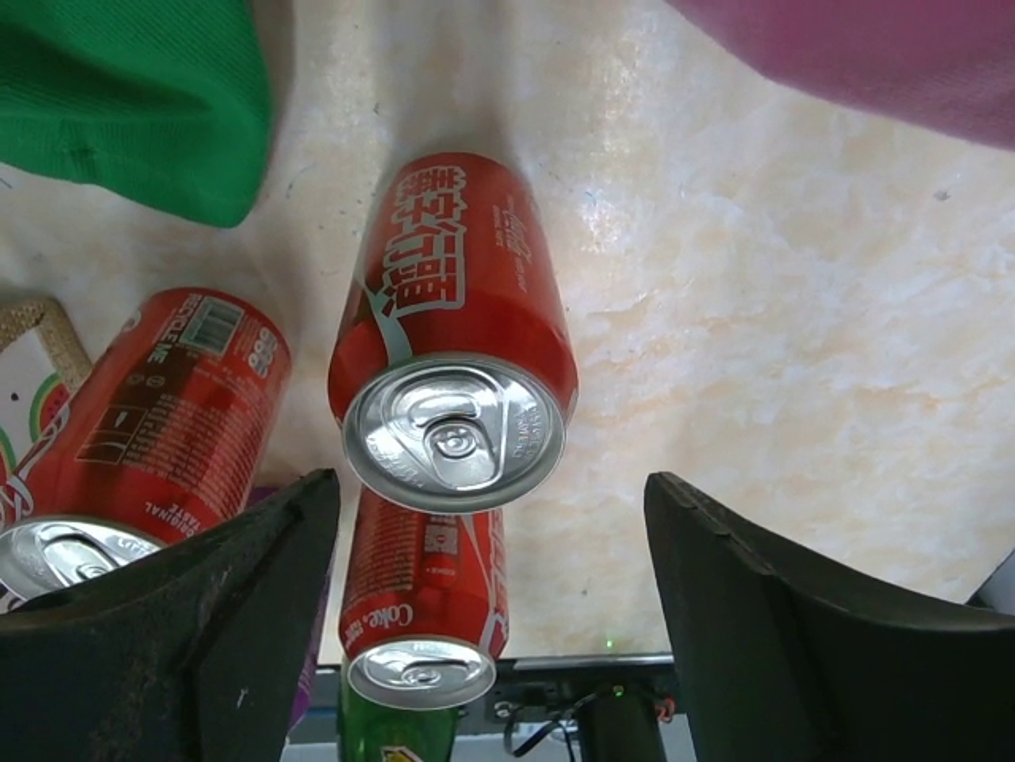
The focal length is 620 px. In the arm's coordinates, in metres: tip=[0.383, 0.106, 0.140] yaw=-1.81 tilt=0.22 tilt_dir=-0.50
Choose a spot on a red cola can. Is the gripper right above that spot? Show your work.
Red cola can: at (452, 377)
Going straight down, the gripper lands at: (490, 452)
Error right in the image ≈ -0.009 m
Error up in the image ≈ 0.024 m
Image right, in the arm's axes = (cos(yaw), sin(yaw)) = (cos(-1.81), sin(-1.81)) = (-0.237, -0.972)
Image up, in the arm's axes = (-sin(yaw), cos(yaw)) = (0.972, -0.237)
Move = error right × image right + error up × image up = -0.009 × (-0.237, -0.972) + 0.024 × (0.972, -0.237) = (0.025, 0.003) m
New position = tip + move = (0.383, 0.106) + (0.025, 0.003) = (0.408, 0.109) m
Distance to move = √(0.025² + 0.003²) = 0.025 m
Lined up (within 0.02 m)? 0.025 ≥ 0.02, so no
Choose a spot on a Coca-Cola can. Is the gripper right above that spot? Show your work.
Coca-Cola can: at (146, 461)
Going straight down, the gripper lands at: (490, 452)
Error right in the image ≈ -0.099 m
Error up in the image ≈ -0.019 m
Image right, in the arm's axes = (cos(yaw), sin(yaw)) = (cos(-1.81), sin(-1.81)) = (-0.237, -0.972)
Image up, in the arm's axes = (-sin(yaw), cos(yaw)) = (0.972, -0.237)
Move = error right × image right + error up × image up = -0.099 × (-0.237, -0.972) + (-0.019) × (0.972, -0.237) = (0.005, 0.101) m
New position = tip + move = (0.383, 0.106) + (0.005, 0.101) = (0.388, 0.207) m
Distance to move = √(0.005² + 0.101²) = 0.101 m
Lined up (within 0.02 m)? 0.101 ≥ 0.02, so no
